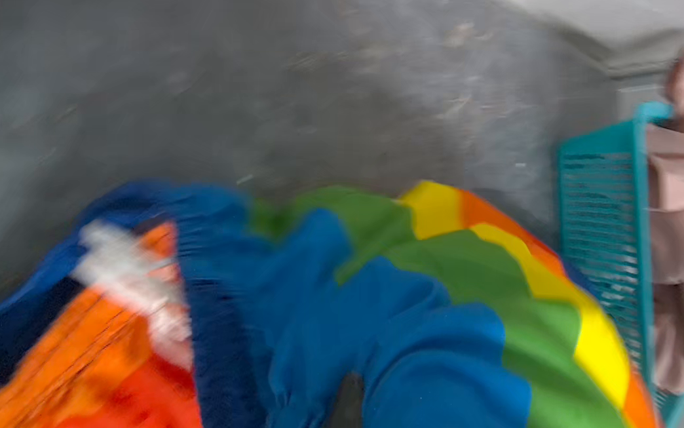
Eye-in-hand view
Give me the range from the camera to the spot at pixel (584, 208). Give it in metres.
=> About 0.500 metres.
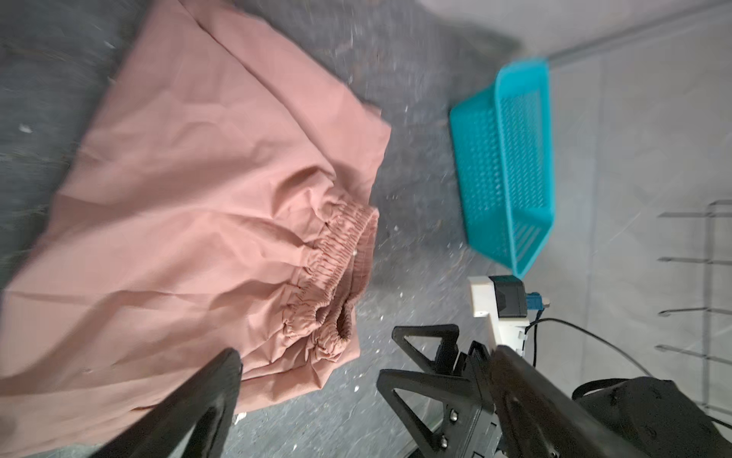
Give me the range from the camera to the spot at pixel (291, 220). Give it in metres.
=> About 0.255 metres.
